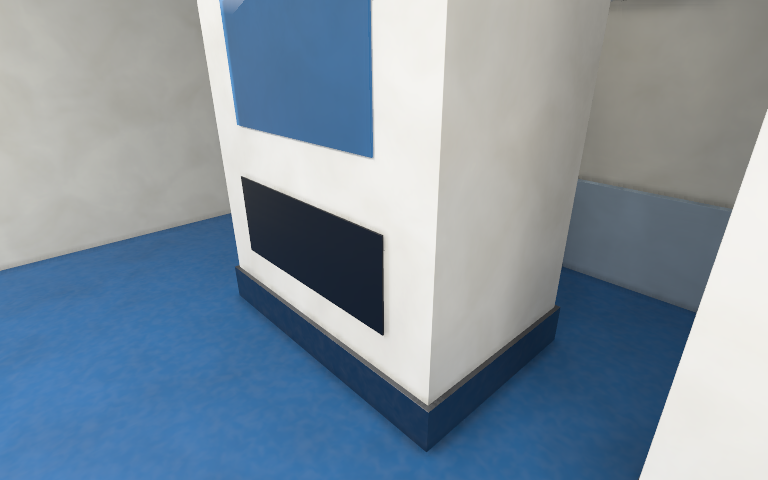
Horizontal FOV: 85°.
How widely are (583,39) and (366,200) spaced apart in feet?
2.865

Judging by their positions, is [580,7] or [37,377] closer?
[580,7]

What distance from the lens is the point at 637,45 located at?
2084 millimetres

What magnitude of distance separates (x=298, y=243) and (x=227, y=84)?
74.5 cm

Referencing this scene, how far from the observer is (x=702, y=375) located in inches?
31.00

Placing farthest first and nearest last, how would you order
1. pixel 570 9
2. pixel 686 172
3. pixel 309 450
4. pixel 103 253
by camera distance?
1. pixel 103 253
2. pixel 686 172
3. pixel 309 450
4. pixel 570 9

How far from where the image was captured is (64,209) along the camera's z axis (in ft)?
9.072

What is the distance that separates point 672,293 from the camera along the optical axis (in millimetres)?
2218

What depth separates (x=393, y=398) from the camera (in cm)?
147.1

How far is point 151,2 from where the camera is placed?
9.049ft

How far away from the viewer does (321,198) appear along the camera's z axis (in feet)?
4.882

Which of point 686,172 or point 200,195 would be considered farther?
point 200,195

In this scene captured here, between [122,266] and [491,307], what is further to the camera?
[122,266]

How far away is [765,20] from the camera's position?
1.736 m

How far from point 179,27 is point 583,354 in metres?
3.196

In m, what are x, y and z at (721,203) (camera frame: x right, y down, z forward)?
(1.610, -0.174, 2.014)

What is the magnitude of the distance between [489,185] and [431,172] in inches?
9.66

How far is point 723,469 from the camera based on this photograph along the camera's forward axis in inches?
31.76

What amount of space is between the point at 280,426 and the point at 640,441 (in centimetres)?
125.5

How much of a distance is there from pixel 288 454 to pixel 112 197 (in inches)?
94.74

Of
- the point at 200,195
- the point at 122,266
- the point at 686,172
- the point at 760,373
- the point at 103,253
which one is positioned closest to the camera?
the point at 760,373

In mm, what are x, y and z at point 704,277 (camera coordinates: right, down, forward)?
(1587, 186, 2091)

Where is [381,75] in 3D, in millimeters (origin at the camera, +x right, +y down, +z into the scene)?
(-7, -432, 1108)
